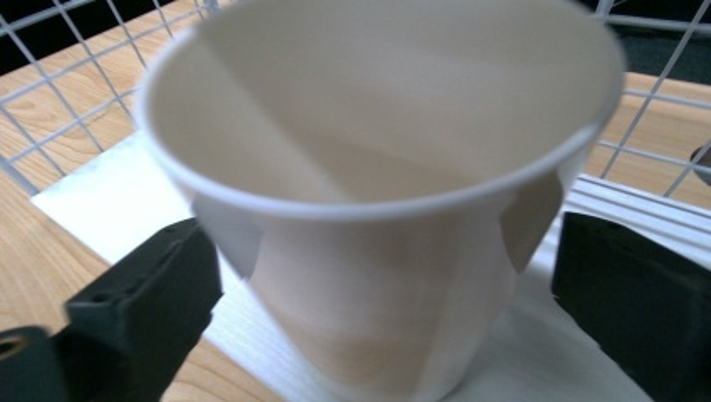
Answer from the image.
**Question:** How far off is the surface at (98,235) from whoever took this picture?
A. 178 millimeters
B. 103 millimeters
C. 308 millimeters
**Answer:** A

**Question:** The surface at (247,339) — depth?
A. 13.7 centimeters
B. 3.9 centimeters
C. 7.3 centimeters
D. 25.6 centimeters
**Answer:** A

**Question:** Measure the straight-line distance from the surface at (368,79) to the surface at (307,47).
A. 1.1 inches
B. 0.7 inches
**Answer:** B

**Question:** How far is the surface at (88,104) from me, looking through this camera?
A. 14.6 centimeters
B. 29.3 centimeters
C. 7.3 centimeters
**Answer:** B

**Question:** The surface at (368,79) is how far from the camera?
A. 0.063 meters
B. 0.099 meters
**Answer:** B

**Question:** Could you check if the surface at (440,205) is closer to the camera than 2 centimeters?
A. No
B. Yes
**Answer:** A

